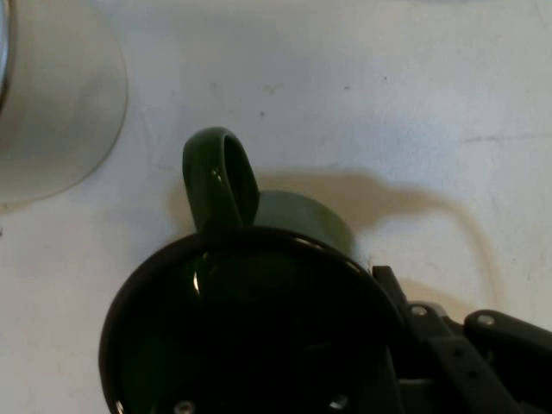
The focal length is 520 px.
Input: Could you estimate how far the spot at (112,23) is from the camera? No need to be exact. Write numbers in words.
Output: two hundred thirty-six millimetres
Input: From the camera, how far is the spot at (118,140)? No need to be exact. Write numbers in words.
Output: two hundred thirty-eight millimetres
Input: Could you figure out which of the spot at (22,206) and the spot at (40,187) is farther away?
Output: the spot at (22,206)
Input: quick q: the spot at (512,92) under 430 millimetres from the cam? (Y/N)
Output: Y
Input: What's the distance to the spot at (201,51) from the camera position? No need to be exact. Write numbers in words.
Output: two hundred thirty-three millimetres
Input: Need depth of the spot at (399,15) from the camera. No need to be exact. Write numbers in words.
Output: two hundred twenty-four millimetres
